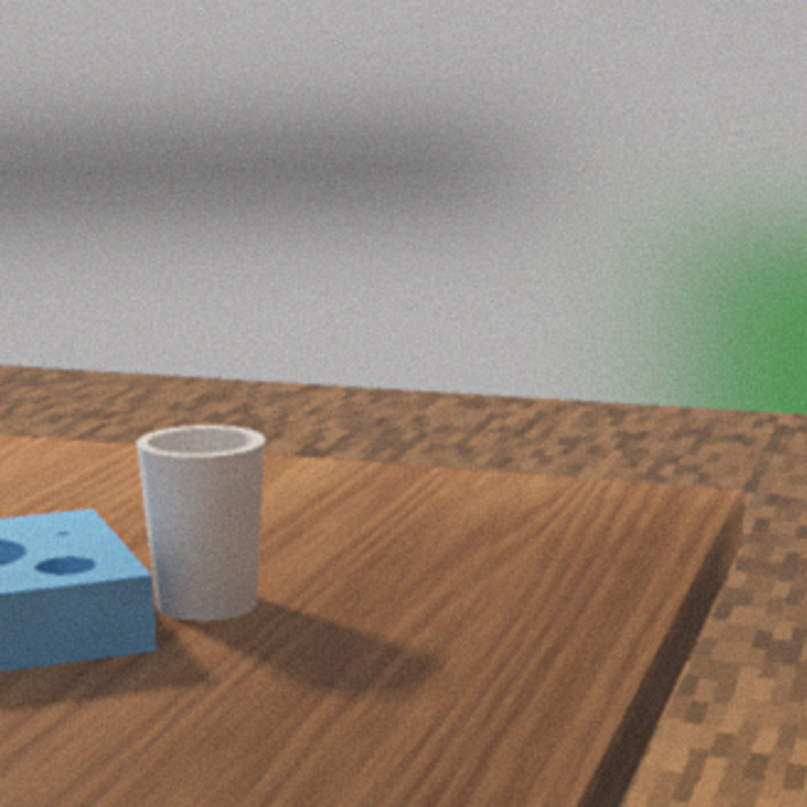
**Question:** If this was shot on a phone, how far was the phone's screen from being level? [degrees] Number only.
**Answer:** 77

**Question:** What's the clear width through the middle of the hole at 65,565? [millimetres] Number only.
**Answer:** 23

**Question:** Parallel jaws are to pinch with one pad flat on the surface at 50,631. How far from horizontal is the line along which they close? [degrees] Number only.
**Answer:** 0

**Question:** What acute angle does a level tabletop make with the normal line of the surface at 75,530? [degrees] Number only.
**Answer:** 89

